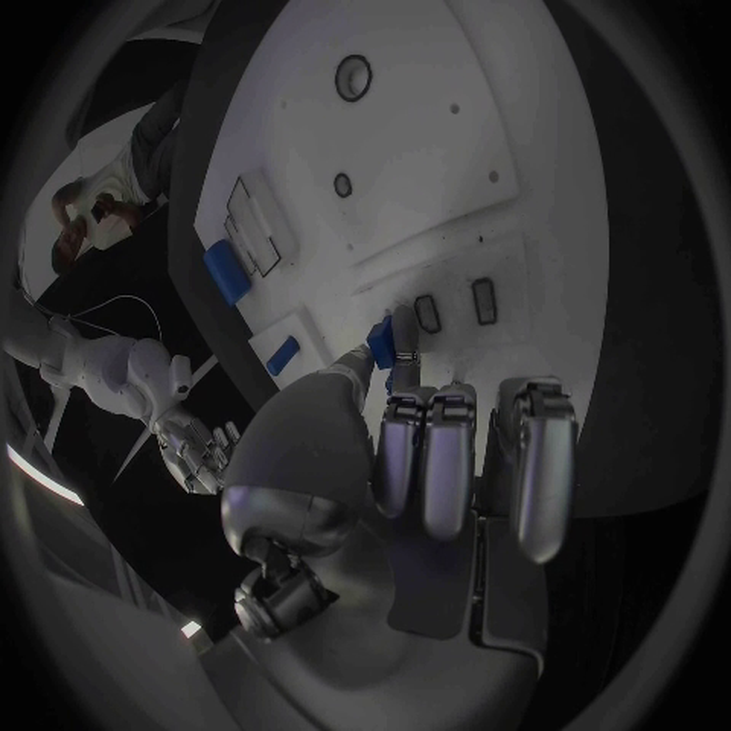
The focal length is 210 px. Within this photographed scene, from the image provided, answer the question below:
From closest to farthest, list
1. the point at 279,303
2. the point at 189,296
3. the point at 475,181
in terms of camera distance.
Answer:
the point at 475,181 → the point at 279,303 → the point at 189,296

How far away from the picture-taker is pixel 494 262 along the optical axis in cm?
9.2

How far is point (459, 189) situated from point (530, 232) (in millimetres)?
42

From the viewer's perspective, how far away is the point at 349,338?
0.194 m

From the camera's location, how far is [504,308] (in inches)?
4.00

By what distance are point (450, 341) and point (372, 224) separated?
0.078 m

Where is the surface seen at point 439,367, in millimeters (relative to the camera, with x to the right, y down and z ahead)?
(57, 1, 161)

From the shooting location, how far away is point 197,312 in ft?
1.414

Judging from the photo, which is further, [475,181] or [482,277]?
[482,277]

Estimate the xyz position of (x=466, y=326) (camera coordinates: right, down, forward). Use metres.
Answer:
(0.061, -0.020, 0.121)

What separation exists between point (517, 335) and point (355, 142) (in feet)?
0.421

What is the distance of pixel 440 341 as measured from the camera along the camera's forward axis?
0.452ft

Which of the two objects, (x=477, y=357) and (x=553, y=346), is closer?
(x=553, y=346)

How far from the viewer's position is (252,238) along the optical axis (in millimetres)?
155

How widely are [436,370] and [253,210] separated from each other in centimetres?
18.2

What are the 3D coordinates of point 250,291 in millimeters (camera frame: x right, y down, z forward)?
(-150, -76, 234)

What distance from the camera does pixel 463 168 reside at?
75 millimetres

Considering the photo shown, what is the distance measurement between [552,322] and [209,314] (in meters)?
0.555

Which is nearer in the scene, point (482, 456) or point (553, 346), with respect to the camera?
point (553, 346)

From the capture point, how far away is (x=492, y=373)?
5.42 inches

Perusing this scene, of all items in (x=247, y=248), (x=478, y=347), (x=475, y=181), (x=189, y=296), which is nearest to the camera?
(x=475, y=181)

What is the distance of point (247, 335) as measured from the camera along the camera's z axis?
0.329 meters

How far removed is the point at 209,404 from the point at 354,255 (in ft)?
4.282
